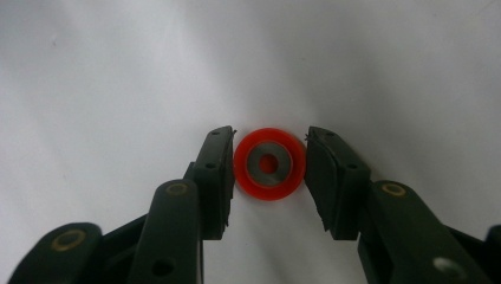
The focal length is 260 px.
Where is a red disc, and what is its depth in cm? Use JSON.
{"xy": [266, 136], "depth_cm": 8.9}
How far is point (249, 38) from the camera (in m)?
0.11
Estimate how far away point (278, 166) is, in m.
0.09
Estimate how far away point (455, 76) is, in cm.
10.6
